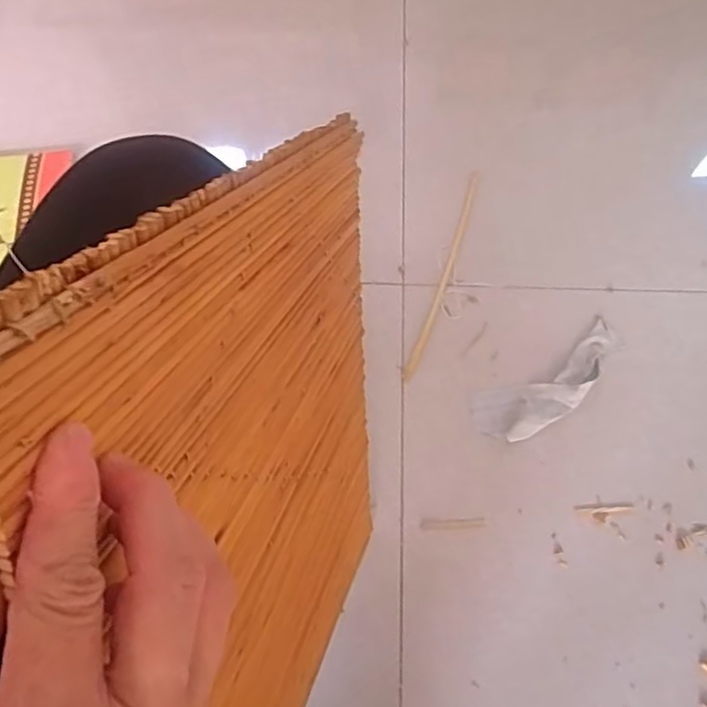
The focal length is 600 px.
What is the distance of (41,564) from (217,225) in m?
0.149

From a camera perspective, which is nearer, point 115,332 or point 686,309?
point 115,332

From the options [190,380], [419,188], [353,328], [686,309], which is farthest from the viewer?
[419,188]

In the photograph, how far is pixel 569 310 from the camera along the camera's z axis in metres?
0.752

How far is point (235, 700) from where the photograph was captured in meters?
0.348

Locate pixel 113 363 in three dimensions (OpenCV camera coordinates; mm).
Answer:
(-75, 3, 188)

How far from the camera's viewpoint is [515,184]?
0.854m

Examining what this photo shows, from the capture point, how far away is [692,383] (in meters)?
0.715

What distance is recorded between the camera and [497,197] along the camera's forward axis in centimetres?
84.3

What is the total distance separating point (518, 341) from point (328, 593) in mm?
378

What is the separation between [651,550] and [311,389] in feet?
1.471

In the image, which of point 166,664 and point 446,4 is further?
point 446,4

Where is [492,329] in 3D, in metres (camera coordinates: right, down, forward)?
(0.172, -0.029, 0.744)

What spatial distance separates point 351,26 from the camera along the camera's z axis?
1940mm

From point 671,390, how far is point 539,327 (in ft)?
0.552

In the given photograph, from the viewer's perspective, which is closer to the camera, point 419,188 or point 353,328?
point 353,328

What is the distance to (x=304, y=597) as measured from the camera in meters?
0.455

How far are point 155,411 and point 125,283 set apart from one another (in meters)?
0.053

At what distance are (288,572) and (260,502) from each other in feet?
0.310

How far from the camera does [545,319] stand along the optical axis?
747 mm

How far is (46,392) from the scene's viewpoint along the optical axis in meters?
0.158

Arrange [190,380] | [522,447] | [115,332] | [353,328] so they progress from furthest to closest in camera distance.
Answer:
[522,447]
[353,328]
[190,380]
[115,332]

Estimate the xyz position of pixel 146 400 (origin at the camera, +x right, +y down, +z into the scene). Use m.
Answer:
(-0.073, 0.017, 0.212)
